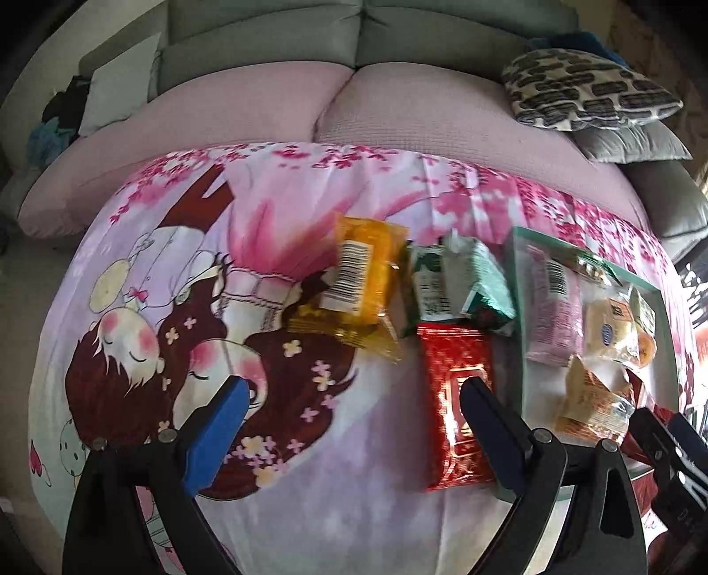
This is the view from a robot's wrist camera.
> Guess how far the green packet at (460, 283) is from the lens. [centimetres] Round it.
16 centimetres
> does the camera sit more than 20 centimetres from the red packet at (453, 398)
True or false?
False
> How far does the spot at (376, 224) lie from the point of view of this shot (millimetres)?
194 millimetres
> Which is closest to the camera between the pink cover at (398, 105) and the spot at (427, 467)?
The spot at (427, 467)
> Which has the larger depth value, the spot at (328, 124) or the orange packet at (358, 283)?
The spot at (328, 124)
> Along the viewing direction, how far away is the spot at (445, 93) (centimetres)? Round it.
39 centimetres
